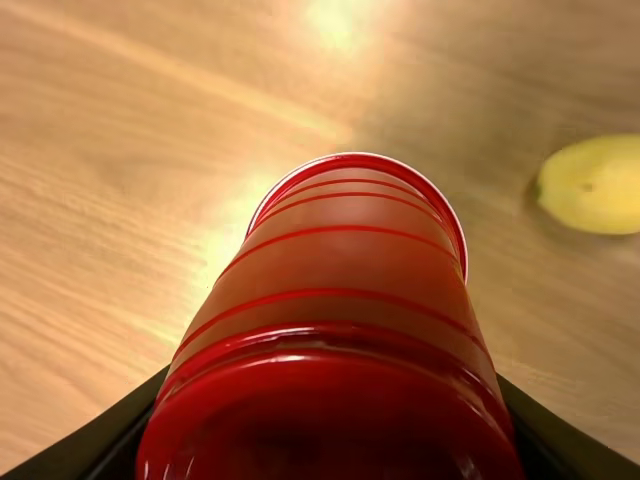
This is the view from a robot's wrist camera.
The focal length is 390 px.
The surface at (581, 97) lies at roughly 21.1 cm from the camera.
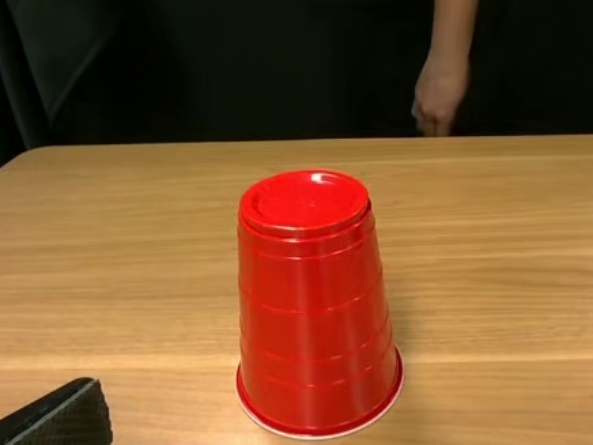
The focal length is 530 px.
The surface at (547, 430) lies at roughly 25.5 cm from the camera.
